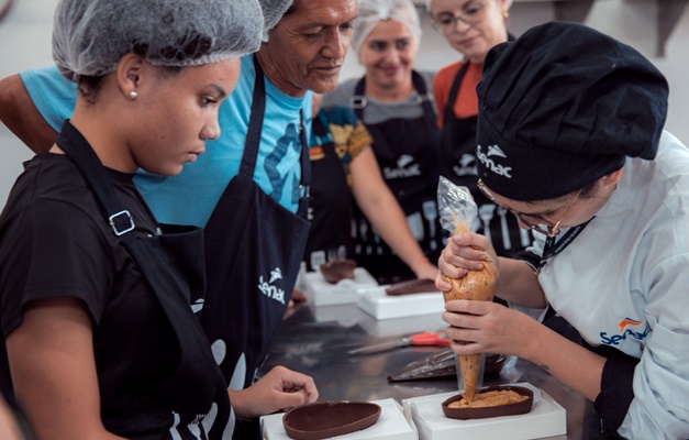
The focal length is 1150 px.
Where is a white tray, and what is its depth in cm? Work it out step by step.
Pixel: (399, 304)
Edge pixels: (356, 303), (444, 305)
Apparent span = sqrt((444 - 356)**2 + (305 - 303)**2) = 88 px
Physical span ~ 19.4 cm
Distance from the camera = focal length * physical span / apparent span = 1150 * 19.4 / 88 = 253.5 cm
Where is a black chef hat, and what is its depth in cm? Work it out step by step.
Pixel: (564, 110)
Edge pixels: (478, 150), (656, 70)
Apparent span = sqrt((656 - 478)**2 + (150 - 70)**2) = 195 px
Physical span ~ 29.0 cm
Distance from the camera = focal length * physical span / apparent span = 1150 * 29.0 / 195 = 171.0 cm
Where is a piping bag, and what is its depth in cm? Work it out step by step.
Pixel: (468, 284)
Edge pixels: (455, 185), (473, 400)
Apparent span = sqrt((473 - 455)**2 + (400 - 185)**2) = 216 px
Physical span ~ 36.0 cm
Distance from the camera = focal length * physical span / apparent span = 1150 * 36.0 / 216 = 191.7 cm
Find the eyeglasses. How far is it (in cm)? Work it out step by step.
Pixel: (528, 222)
Edge pixels: (478, 188), (559, 223)
Apparent span = sqrt((559 - 478)**2 + (223 - 188)**2) = 88 px
Physical span ~ 14.5 cm
Distance from the camera = focal length * physical span / apparent span = 1150 * 14.5 / 88 = 189.5 cm
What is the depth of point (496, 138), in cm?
177.6
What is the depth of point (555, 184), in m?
1.753
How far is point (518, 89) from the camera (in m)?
1.730
